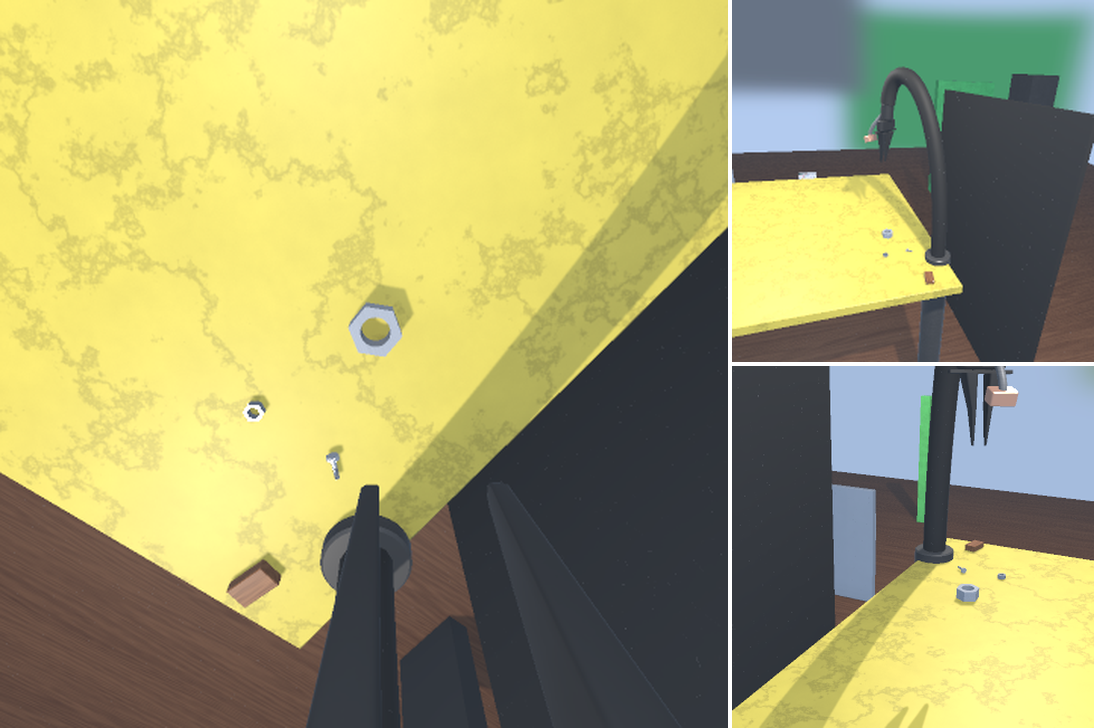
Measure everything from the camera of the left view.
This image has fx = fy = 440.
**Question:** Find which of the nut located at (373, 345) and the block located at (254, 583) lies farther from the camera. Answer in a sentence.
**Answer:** Out of the nut located at (373, 345) and the block located at (254, 583), the one further from the camera is the block.

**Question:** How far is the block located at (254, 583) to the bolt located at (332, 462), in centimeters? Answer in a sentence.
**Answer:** Going straight from the block located at (254, 583) to the bolt located at (332, 462) covers 15.8 cm.

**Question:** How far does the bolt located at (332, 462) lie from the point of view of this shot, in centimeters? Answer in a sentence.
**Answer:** The bolt located at (332, 462) is at a depth of 40.4 cm.

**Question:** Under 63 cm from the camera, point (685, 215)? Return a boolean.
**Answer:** True

